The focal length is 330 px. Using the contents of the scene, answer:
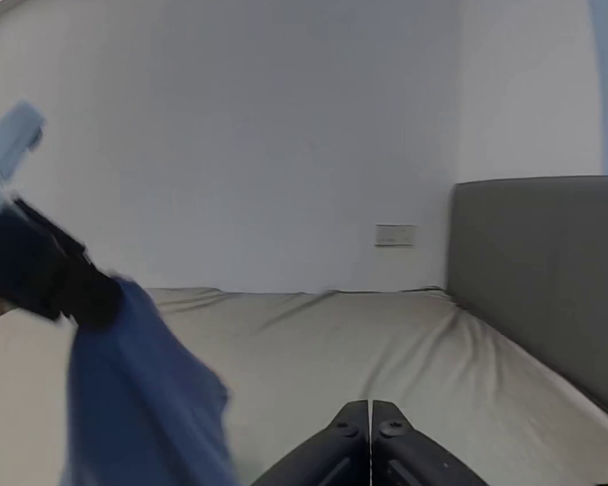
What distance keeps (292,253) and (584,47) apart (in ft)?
4.279

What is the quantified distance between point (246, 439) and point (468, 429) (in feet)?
1.344

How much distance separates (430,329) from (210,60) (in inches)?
57.06

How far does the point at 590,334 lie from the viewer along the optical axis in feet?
1.573

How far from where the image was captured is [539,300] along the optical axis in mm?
679

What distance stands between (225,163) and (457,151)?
1.036 m

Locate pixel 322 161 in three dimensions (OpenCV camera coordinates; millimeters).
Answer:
(73, -349, 1369)

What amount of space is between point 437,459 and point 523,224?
0.926m

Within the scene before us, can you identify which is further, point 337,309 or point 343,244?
point 343,244

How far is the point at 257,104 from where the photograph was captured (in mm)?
1351

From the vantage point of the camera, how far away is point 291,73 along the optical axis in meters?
1.327

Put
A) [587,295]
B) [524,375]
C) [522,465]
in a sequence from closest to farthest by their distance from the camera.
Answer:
1. [522,465]
2. [587,295]
3. [524,375]

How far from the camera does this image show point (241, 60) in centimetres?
132.7

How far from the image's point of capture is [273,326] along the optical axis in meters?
1.039

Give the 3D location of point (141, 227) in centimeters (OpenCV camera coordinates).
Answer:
(-77.0, -7.8, 143.6)

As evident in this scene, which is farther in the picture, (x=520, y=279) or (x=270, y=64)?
(x=270, y=64)

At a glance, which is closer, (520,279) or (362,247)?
(520,279)

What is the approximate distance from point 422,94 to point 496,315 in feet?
3.319

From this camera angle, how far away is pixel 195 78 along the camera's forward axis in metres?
1.345

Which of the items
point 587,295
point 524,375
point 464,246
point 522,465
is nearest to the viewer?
point 522,465

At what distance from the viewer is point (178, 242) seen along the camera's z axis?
1.438 metres

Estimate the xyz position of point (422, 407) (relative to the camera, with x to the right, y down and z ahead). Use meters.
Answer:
(0.228, 0.334, 0.568)

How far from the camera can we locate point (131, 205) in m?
1.425
